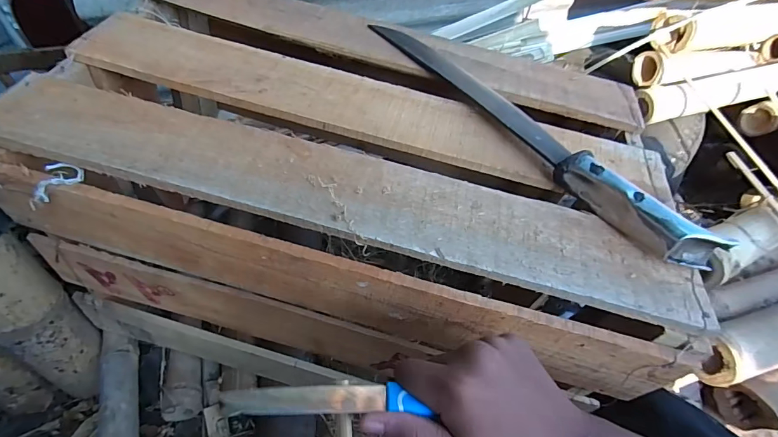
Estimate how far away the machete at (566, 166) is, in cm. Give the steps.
Edge pixels: (368, 25), (721, 249)
Physical size ≈ 39.9 cm
Apparent size = √((721 - 368)² + (249 - 25)²) = 418 px
Focal length ≈ 410 px
Depth = focal length × physical size / apparent size = 410 × 39.9 / 418 = 39.1 cm
